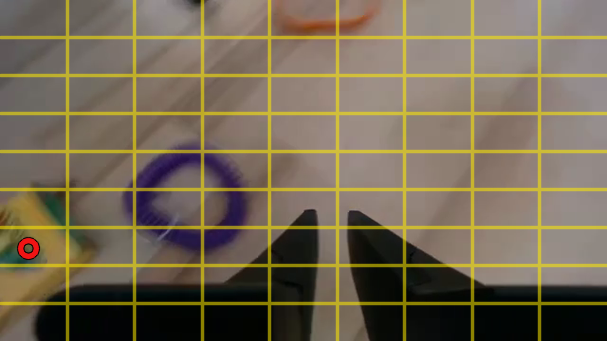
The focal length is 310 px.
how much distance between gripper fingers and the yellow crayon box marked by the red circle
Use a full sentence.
The separation between the fingertips and the yellow crayon box marked by the red circle measures 4.7 inches.
